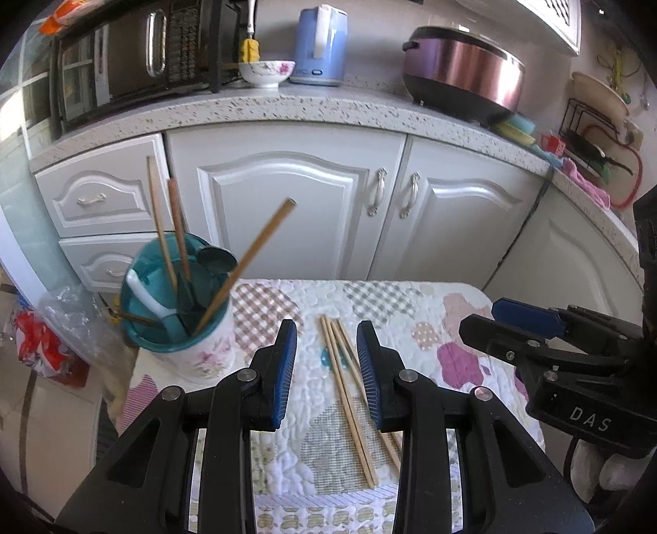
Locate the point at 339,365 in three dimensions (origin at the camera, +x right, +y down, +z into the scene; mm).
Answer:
(18, 121, 301)

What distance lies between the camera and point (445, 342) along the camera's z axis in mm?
340

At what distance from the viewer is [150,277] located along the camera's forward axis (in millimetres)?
233

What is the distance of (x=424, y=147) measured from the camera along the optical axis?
1.345 feet

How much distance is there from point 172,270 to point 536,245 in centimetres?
79.5

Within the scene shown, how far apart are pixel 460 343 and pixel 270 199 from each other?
1.394 feet

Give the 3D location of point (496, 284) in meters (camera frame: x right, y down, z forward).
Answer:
(0.562, 0.054, 0.694)

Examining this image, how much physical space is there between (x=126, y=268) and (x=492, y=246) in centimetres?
100.0

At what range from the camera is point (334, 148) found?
1.340 ft

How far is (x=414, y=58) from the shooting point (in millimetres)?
445

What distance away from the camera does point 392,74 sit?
0.644 metres

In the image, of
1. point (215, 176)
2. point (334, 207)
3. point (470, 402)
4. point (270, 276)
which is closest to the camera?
point (470, 402)

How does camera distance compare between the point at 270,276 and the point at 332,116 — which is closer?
the point at 332,116

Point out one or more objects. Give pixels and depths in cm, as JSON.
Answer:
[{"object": "utensil cup", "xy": [185, 329], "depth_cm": 23.6}]

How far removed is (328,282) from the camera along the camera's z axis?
0.405 metres

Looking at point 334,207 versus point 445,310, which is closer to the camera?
point 445,310

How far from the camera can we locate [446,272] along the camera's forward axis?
0.678m

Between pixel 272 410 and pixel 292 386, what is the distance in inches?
9.20
